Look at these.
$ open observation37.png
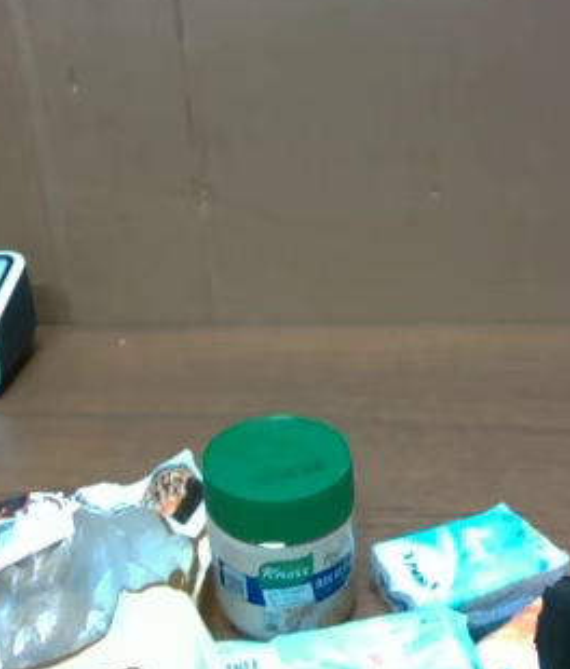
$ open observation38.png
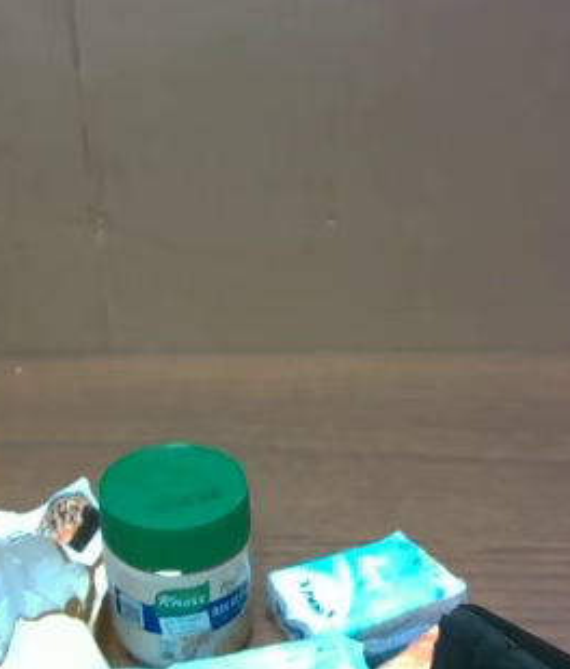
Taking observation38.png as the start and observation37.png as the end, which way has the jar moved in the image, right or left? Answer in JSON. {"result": "right"}
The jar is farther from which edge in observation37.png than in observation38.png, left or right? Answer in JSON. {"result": "left"}
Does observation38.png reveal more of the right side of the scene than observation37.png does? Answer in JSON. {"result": "yes"}
